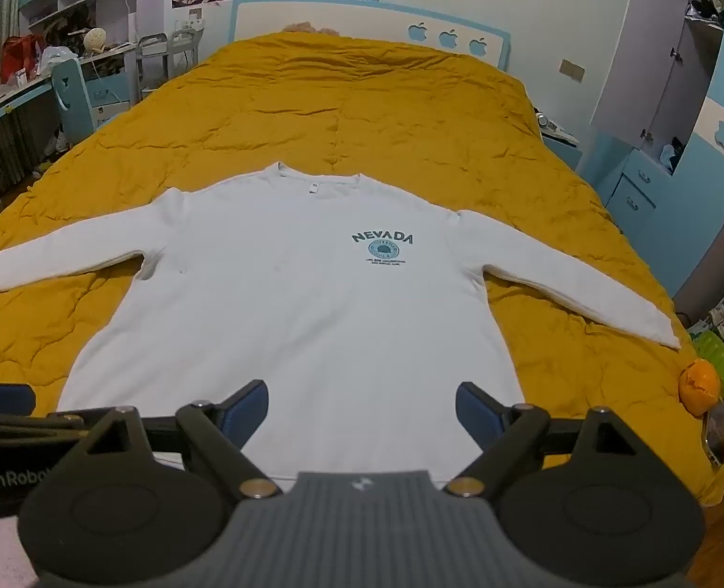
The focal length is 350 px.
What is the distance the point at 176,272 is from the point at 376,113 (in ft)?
2.997

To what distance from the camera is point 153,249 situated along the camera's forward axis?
480mm

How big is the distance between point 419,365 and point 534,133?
1.439 metres

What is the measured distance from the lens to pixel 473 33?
1.496 m

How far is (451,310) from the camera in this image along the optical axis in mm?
477

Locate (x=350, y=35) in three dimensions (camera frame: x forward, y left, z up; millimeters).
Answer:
(1619, 68, 1466)

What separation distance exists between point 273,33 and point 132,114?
96.3 centimetres

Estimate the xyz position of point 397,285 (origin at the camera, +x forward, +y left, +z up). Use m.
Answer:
(0.501, -0.050, 0.012)

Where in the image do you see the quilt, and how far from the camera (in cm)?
(413, 116), 111.5 cm

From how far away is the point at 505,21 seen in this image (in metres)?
1.416

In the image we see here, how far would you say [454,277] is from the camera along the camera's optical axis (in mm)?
532

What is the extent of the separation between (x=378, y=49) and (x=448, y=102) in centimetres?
47.6

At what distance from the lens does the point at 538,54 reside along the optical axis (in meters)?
1.506

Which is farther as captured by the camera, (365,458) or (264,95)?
(264,95)

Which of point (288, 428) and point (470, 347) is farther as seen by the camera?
point (470, 347)

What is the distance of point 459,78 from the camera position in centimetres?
142.7

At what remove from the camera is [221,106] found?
104.9 cm

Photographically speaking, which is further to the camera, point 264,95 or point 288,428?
point 264,95
